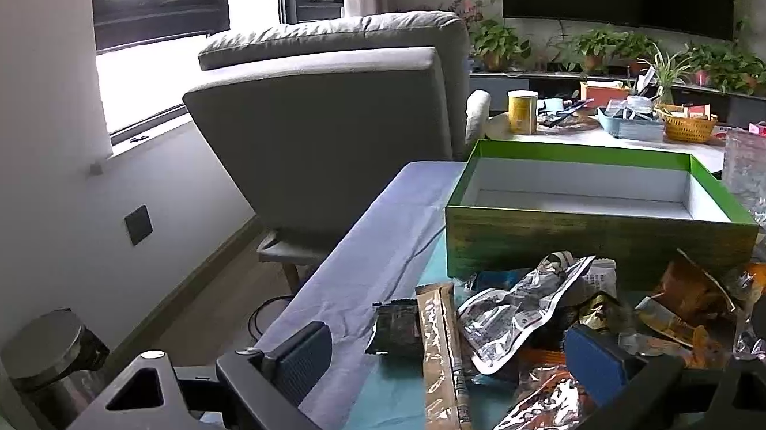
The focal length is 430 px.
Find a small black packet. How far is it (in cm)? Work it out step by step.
Location: (397, 333)
Edges: (373, 323), (421, 331)
Size in the image = √((421 − 373)² + (331 − 323)²) = 49 px
Real size ≈ 3.5 cm
Depth = focal length × real size / size in the image = 430 × 3.5 / 49 = 30.7 cm
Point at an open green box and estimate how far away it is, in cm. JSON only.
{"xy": [601, 239], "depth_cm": 33.3}
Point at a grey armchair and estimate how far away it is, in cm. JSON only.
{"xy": [329, 130], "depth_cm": 81.3}
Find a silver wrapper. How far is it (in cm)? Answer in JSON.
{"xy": [515, 314], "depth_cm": 28.1}
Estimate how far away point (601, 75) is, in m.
2.446
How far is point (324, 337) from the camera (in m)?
0.127
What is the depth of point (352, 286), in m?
0.369
